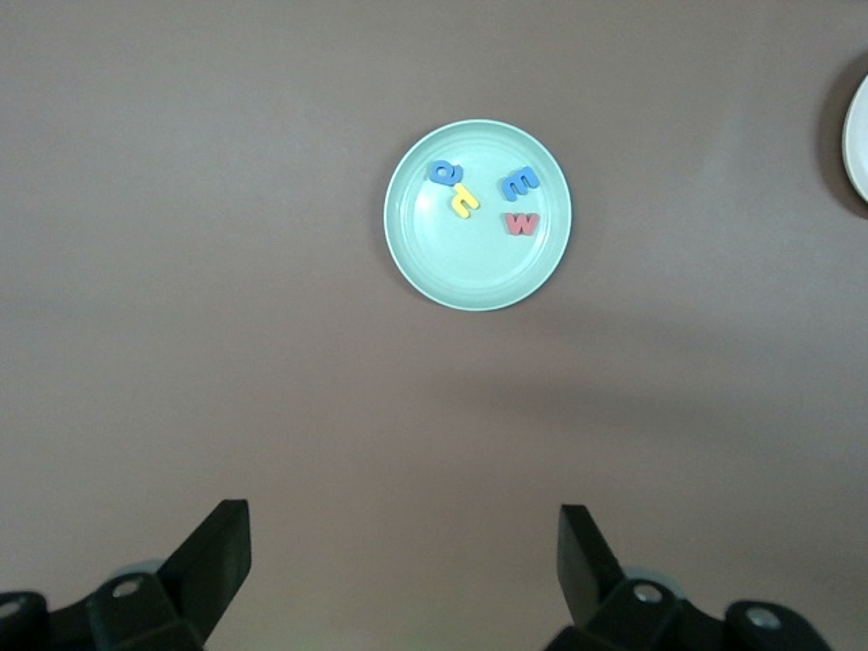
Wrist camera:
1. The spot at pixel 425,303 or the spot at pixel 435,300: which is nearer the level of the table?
spot at pixel 425,303
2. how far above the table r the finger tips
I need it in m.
0.447
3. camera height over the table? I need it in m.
0.597
